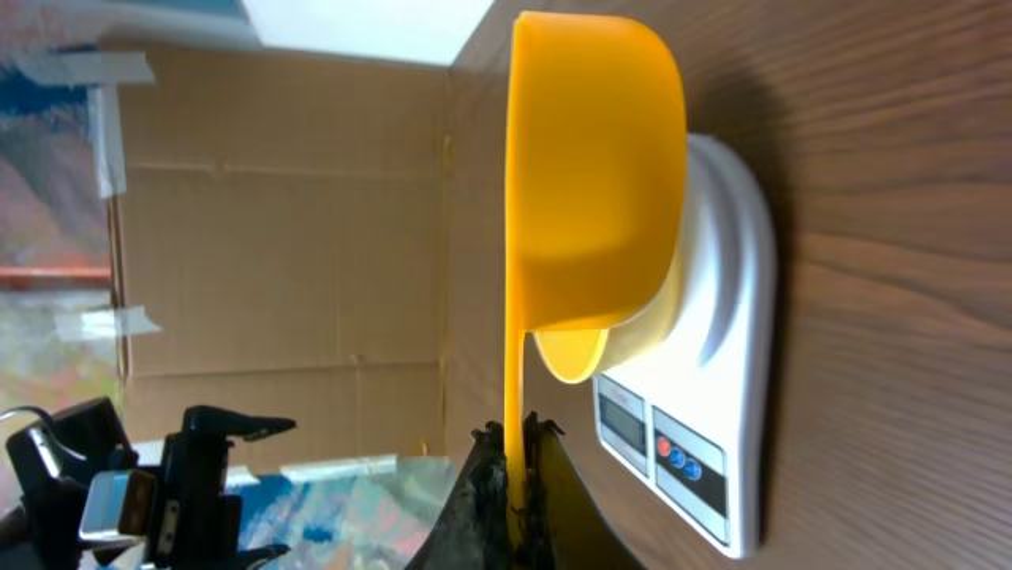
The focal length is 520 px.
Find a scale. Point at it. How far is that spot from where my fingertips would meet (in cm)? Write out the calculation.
Where the fingertips would meet: at (500, 471), depth ~ 9.5 cm
Scale: at (680, 401), depth ~ 28.6 cm
Forward = object depth - fingertip depth = 28.6 - 9.5 = 19.1 cm
Right of the fingertips ~ 10.1 cm
Down from the fingertips ~ 3.2 cm
Straight-line distance = sqrt(forward**2 + right**2 + down**2) = sqrt(19.1**2 + 10.1**2 + 3.2**2) = 21.8 cm
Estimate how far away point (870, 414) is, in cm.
20.5
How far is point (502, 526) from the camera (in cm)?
6.5
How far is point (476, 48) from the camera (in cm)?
80.5
